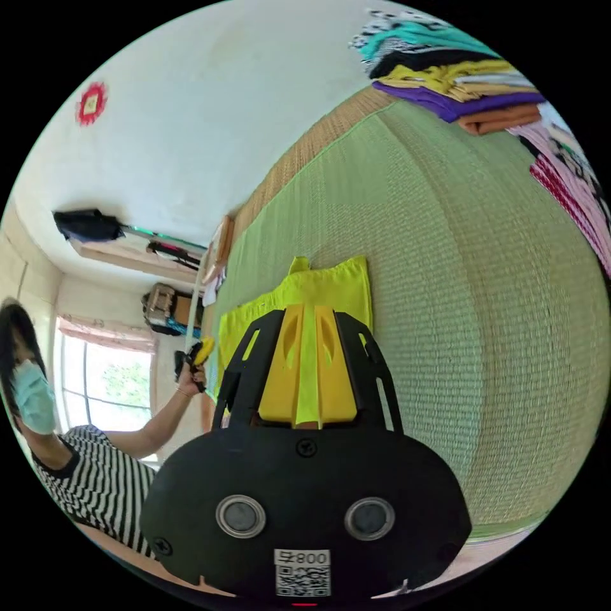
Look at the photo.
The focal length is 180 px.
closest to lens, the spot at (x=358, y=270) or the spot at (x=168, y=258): The spot at (x=358, y=270).
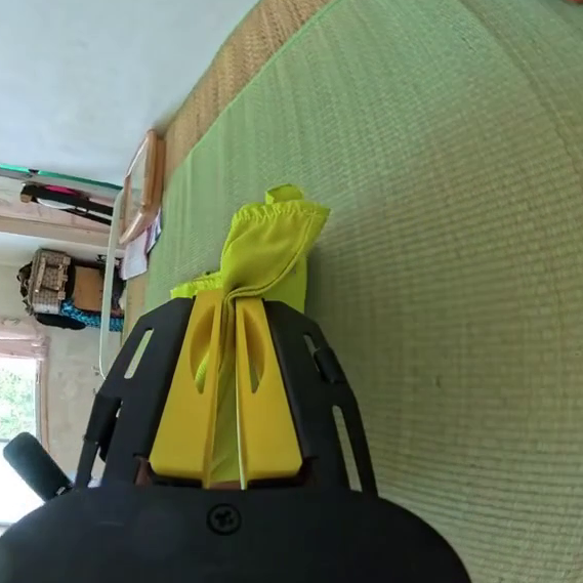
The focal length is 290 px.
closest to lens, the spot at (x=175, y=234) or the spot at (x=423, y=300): The spot at (x=423, y=300).
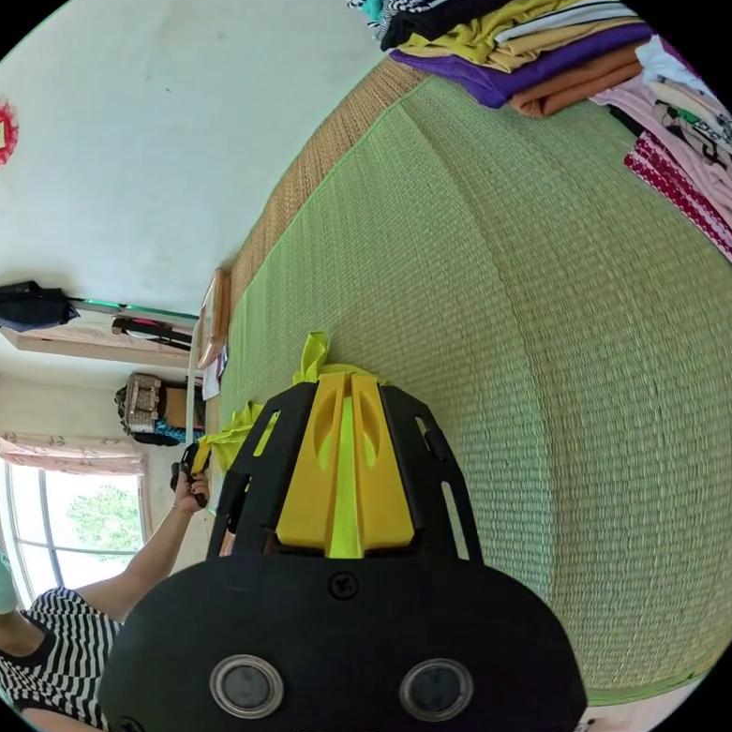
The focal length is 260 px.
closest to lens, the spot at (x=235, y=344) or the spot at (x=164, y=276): The spot at (x=235, y=344).
